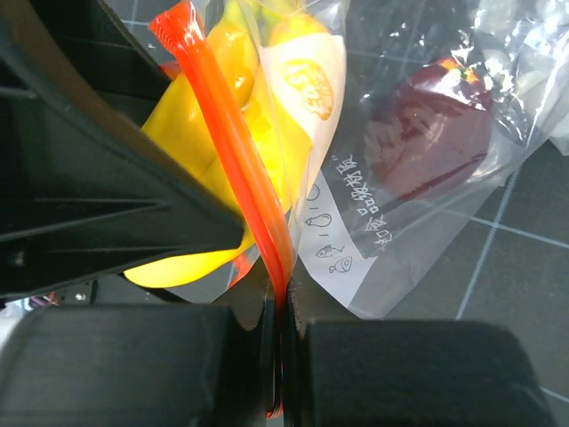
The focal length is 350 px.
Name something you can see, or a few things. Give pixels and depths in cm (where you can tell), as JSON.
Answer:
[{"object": "zipper", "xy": [241, 170], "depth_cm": 10.5}, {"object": "white label", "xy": [331, 237]}, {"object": "dark maroon fruit", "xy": [431, 133], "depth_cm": 27.8}]

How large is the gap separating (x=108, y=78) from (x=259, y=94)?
0.070 metres

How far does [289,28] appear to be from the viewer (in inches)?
5.39

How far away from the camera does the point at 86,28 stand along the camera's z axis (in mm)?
136

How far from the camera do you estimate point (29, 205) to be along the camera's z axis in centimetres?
9.7

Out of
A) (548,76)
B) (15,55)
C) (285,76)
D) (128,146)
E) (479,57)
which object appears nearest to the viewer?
(15,55)

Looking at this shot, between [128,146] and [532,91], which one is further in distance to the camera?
[532,91]

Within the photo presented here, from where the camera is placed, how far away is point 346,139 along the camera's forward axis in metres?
0.312

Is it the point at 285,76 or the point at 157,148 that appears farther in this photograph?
the point at 285,76

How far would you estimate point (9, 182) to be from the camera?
9.3 centimetres

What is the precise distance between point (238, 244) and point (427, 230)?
208mm

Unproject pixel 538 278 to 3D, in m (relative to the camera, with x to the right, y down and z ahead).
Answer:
(0.188, 0.049, 0.257)

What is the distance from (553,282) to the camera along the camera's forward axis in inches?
9.97

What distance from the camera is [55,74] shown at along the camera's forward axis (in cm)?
7.6

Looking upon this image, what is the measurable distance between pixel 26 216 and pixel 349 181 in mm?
254

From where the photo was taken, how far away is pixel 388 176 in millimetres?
301

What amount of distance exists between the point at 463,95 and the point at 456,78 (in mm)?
15

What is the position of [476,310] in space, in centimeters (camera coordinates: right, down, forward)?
(15.2, 7.7, 27.5)
